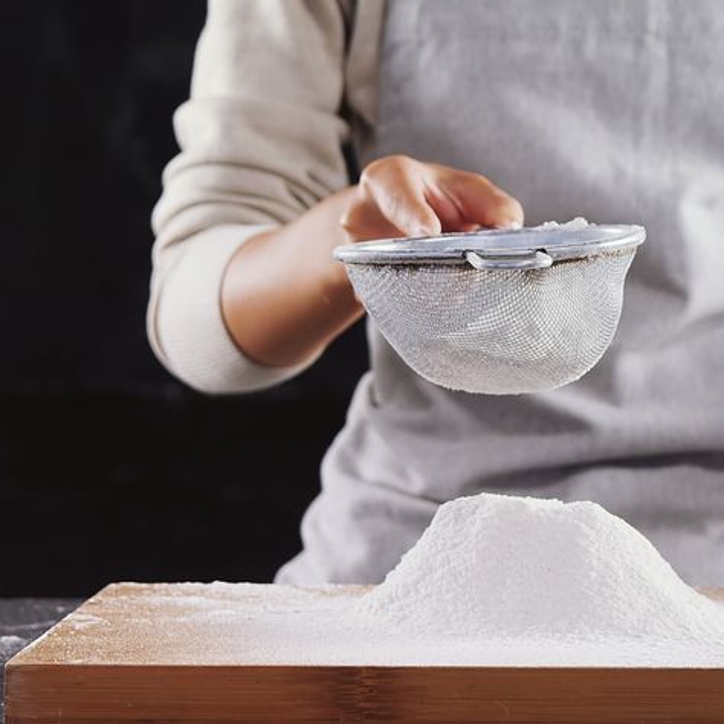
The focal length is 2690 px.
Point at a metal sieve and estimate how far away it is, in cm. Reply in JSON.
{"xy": [497, 303], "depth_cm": 127.5}
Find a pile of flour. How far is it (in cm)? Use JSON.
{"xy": [544, 578], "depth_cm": 123.5}
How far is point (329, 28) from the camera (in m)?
1.673
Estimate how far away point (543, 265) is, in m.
1.261
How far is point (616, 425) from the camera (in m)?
1.595
